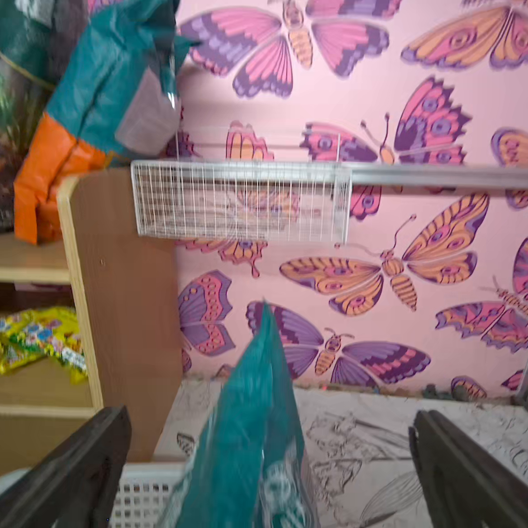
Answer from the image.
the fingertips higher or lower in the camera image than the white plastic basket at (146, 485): Higher.
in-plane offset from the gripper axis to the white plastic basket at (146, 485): Left 137 millimeters, then down 271 millimeters.
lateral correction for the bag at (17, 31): Left 235 millimeters.
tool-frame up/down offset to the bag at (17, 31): Up 134 millimeters.
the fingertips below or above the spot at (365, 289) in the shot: Below.
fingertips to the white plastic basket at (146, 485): 328 millimeters.
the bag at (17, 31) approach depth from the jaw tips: 272 millimeters.
